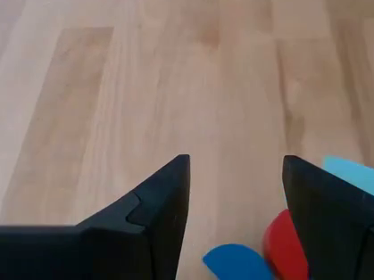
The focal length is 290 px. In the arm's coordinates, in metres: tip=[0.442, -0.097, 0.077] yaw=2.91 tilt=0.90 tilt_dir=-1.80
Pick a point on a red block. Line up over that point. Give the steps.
Red block: at (286, 243)
Spot straight below the gripper: (228, 220)
Error right in the image ≈ 0.027 m
Error up in the image ≈ -0.017 m
Image right, in the arm's axes = (cos(yaw), sin(yaw)) = (cos(2.91), sin(2.91)) = (-0.973, 0.230)
Image up, in the arm's axes = (-sin(yaw), cos(yaw)) = (-0.230, -0.973)
Move = error right · image right + error up · image up = 0.027 · (-0.973, 0.230) + (-0.017) · (-0.230, -0.973) = (-0.022, 0.023) m
New position = tip + move = (0.442, -0.097) + (-0.022, 0.023) = (0.420, -0.074) m
Distance to move = √((-0.022)² + 0.023²) = 0.032 m
Lined up before the move (within 0.02 m)? 0.032 ≥ 0.02, so no
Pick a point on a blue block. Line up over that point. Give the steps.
Blue block: at (233, 261)
Spot straight below the gripper: (228, 220)
Error right in the image ≈ 0.001 m
Error up in the image ≈ -0.025 m
Image right, in the arm's axes = (cos(yaw), sin(yaw)) = (cos(2.91), sin(2.91)) = (-0.973, 0.230)
Image up, in the arm's axes = (-sin(yaw), cos(yaw)) = (-0.230, -0.973)
Move = error right · image right + error up · image up = 0.001 · (-0.973, 0.230) + (-0.025) · (-0.230, -0.973) = (0.005, 0.025) m
New position = tip + move = (0.442, -0.097) + (0.005, 0.025) = (0.447, -0.072) m
Distance to move = √(0.005² + 0.025²) = 0.025 m
Lined up before the move (within 0.02 m)? 0.025 ≥ 0.02, so no
